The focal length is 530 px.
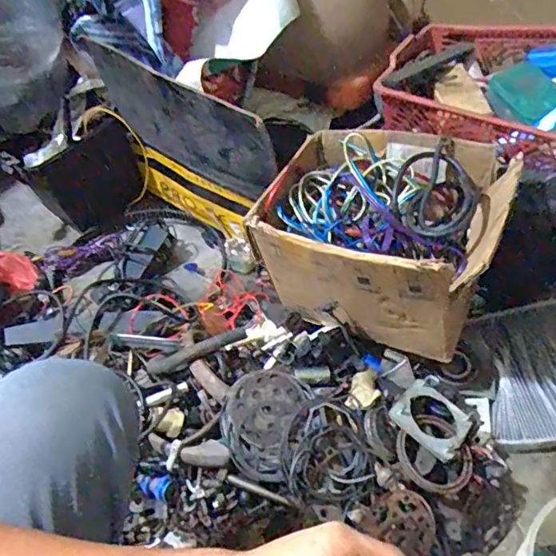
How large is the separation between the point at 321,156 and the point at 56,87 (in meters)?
0.55

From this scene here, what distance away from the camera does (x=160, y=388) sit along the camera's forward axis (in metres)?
0.72

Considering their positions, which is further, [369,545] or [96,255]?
[96,255]

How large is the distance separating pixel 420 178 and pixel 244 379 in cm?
36.9

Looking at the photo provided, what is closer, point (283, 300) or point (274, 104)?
point (283, 300)

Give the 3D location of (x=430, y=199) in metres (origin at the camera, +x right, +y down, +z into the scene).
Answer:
(0.222, -0.114, 0.769)

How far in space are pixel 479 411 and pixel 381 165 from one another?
0.38 m

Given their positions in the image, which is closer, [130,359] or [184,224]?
[130,359]

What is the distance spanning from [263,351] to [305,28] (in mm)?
522

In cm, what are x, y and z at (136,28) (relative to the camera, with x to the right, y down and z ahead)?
(-21.5, -37.8, 80.2)

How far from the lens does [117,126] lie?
101.3 cm

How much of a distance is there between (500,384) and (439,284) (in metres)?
0.27

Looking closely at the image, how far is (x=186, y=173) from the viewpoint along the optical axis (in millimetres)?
960

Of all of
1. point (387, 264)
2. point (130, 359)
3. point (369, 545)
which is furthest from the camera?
point (130, 359)

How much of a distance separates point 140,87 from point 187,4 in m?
0.18

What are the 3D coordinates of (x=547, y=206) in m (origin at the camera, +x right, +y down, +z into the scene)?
(0.374, -0.099, 0.734)

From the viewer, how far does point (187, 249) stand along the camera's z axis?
40.18 inches

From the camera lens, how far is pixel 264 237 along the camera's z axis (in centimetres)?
70.6

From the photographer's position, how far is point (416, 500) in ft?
2.07

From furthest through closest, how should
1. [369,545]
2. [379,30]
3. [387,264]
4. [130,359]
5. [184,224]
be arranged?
[184,224] > [379,30] > [130,359] > [387,264] > [369,545]

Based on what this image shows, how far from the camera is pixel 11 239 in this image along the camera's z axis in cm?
112.8

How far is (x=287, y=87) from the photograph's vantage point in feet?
3.04

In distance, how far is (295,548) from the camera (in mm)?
293
